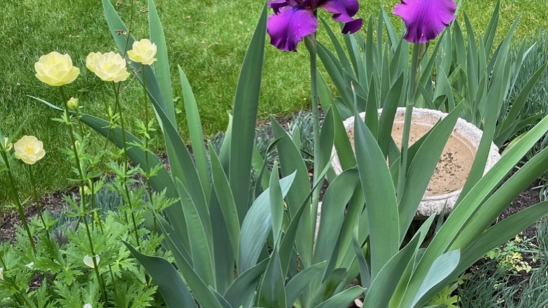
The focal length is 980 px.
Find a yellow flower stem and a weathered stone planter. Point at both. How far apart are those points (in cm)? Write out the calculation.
Yellow flower stem: pixel (82, 191), depth ≈ 99.4 cm
Weathered stone planter: pixel (447, 163), depth ≈ 151.1 cm
Gap in the image plane ≈ 49.1 cm
Depth gap = 151.1 - 99.4 = 51.7 cm
Distance = √(gap in the image plane² + depth gap²) = √(49.1² + 51.7²) = 71.3 cm
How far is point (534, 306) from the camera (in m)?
1.313
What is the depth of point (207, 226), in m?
1.140
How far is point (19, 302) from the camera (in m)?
1.065
